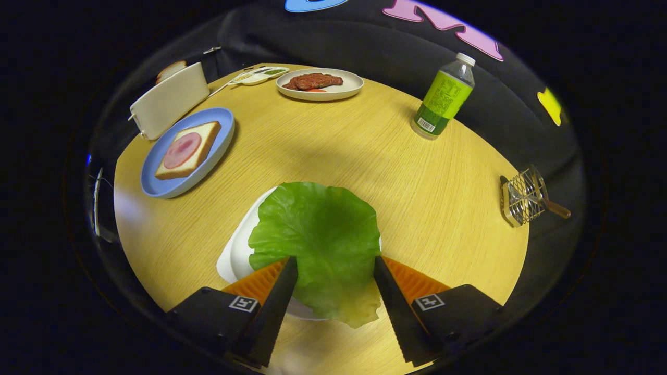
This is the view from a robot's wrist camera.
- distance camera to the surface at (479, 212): 20.5 centimetres
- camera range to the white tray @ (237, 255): 13.6 centimetres
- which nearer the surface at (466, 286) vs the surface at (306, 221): The surface at (466, 286)
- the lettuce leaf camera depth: 15.0 centimetres
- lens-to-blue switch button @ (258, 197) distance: No blue switch button in this image
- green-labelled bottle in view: Yes
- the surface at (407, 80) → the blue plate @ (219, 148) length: 53.5 centimetres
